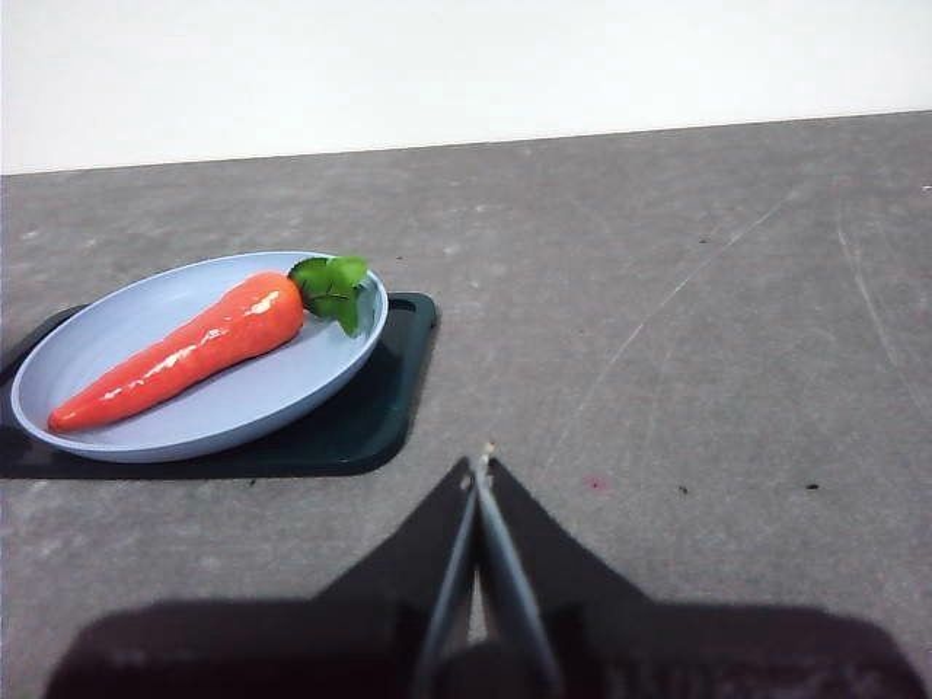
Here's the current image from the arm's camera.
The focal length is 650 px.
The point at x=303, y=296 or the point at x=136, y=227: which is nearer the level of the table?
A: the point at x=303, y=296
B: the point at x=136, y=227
B
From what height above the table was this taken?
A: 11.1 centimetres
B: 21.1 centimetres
B
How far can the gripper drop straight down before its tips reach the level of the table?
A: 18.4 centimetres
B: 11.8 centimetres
B
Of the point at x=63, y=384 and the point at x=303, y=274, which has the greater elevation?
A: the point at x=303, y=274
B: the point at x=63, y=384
A
